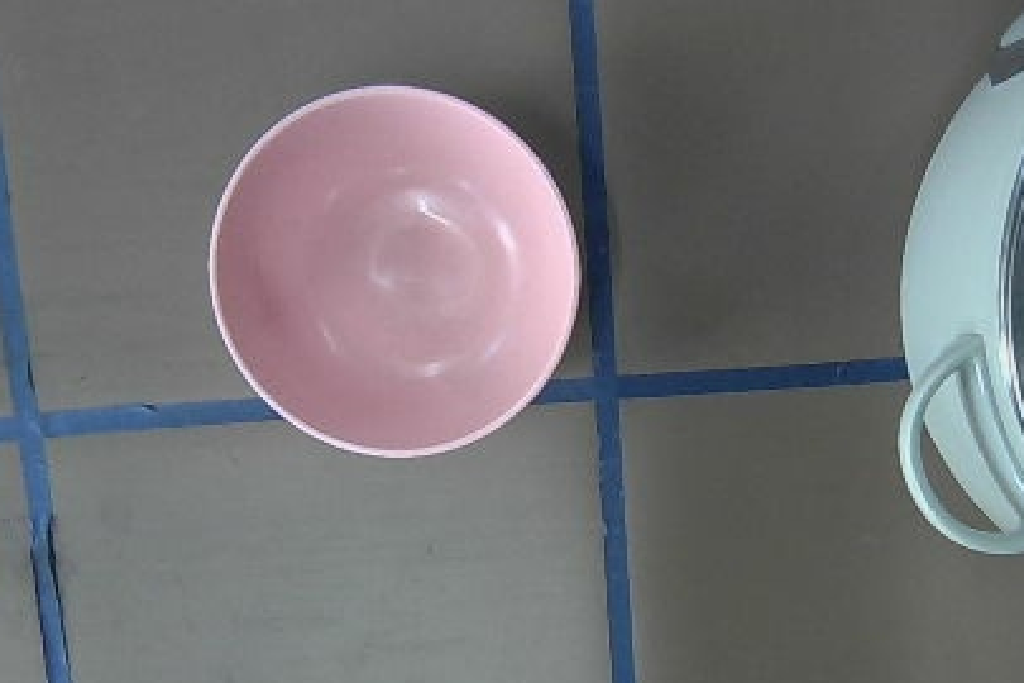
The pink bowl measures 13.3 centimetres across.
Seen from the camera, the pink bowl lies at a depth of 46.9 centimetres.
